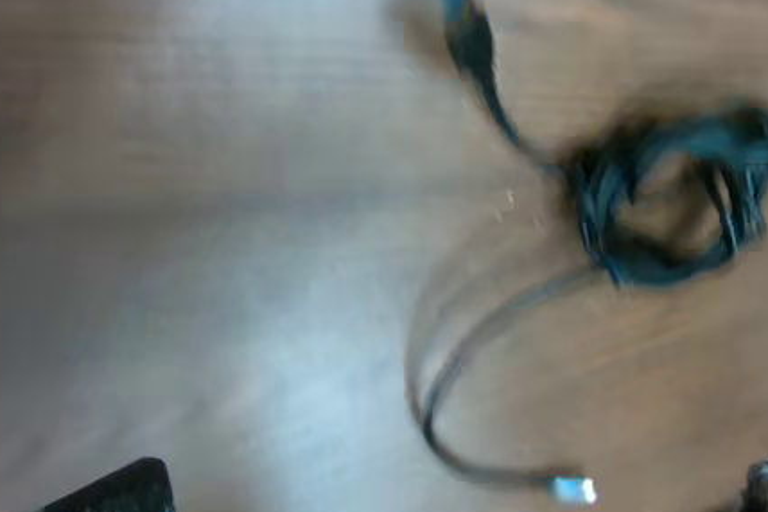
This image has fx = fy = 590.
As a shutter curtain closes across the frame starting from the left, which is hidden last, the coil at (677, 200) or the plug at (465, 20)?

The coil.

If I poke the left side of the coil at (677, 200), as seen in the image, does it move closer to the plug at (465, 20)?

No.

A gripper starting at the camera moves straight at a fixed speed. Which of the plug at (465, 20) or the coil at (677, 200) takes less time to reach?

The plug.

